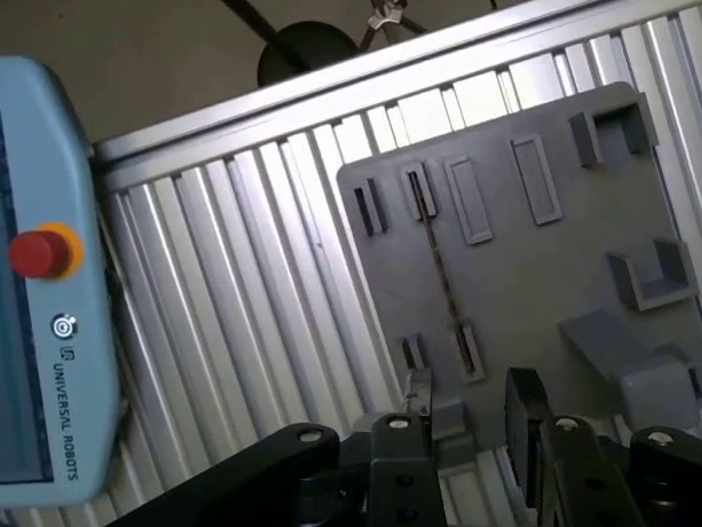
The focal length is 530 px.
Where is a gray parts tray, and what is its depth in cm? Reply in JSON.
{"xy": [548, 233], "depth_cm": 35.3}
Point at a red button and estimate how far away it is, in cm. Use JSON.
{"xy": [40, 254], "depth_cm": 31.3}
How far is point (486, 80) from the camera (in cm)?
35.7
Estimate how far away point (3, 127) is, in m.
0.328
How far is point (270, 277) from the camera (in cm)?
37.1
